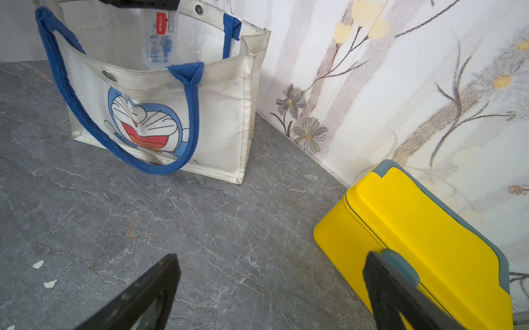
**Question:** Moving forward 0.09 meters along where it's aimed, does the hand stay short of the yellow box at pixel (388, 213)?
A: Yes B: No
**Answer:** A

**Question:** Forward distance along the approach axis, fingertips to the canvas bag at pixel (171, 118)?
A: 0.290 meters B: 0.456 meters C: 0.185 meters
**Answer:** C

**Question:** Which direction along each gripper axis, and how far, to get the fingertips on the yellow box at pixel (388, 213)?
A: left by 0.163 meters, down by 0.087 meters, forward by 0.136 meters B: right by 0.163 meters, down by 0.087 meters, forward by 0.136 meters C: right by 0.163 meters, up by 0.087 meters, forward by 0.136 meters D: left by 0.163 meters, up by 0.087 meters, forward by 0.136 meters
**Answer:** B

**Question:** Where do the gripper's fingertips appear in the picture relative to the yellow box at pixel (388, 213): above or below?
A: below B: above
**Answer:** A

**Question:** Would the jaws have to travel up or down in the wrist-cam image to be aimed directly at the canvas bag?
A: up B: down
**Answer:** A

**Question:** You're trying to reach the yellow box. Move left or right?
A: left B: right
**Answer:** B

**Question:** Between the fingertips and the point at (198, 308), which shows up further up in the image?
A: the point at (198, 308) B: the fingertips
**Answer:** B

